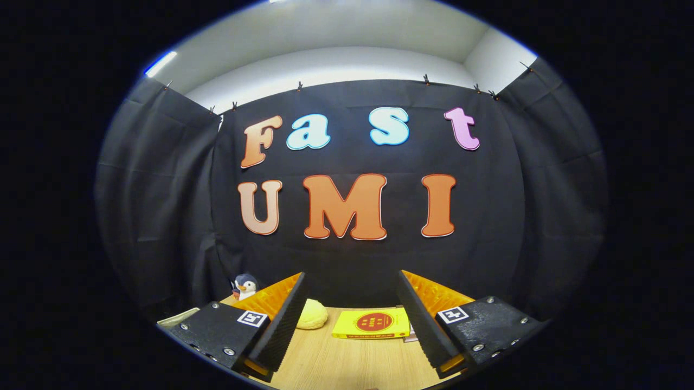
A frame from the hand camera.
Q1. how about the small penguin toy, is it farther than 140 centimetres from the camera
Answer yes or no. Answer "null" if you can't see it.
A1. No

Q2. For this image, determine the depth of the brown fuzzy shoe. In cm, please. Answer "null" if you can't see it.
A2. null

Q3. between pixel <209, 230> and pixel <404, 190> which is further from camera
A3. Pixel <209, 230>

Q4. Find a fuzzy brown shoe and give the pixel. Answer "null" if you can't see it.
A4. null

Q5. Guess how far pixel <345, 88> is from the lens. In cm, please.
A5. 83.4 centimetres

